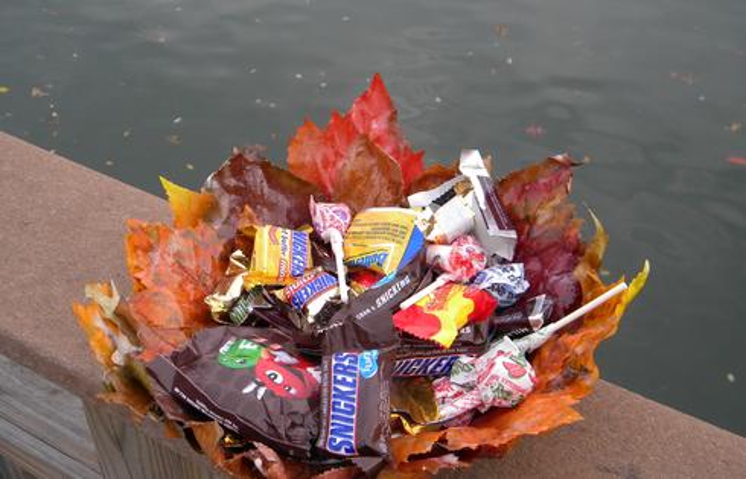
How far is the white candy wrapper near x=487, y=207 located from the red candy wrapper near x=445, y=312? Use cm.
6.5 cm
Tell me how far into the scene the yellow candy wrapper near x=382, y=239 sits, measured from the camera. Use cm.
53.3 cm
In the actual world, the yellow candy wrapper near x=382, y=239 is how far from the lollipop stick near x=559, y=324? Use cm.
9.0 cm
